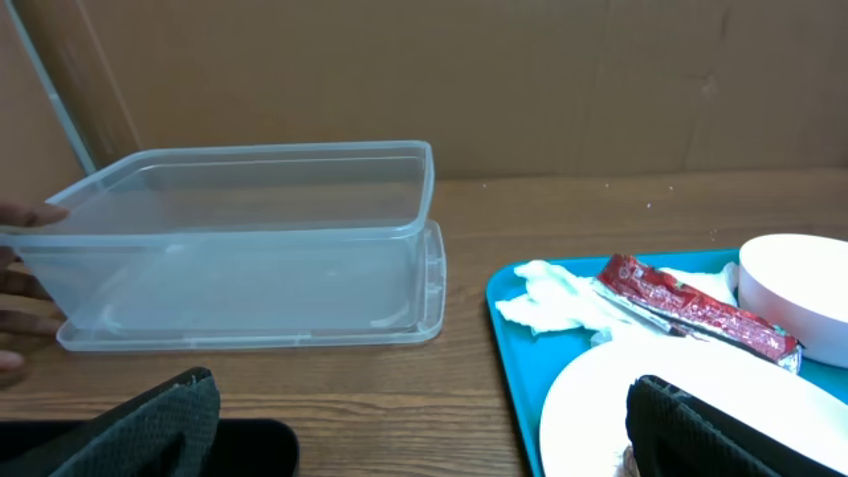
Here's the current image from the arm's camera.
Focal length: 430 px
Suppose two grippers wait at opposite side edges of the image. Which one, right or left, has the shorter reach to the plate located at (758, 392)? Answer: Right
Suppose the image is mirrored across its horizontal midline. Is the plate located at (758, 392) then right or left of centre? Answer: Right
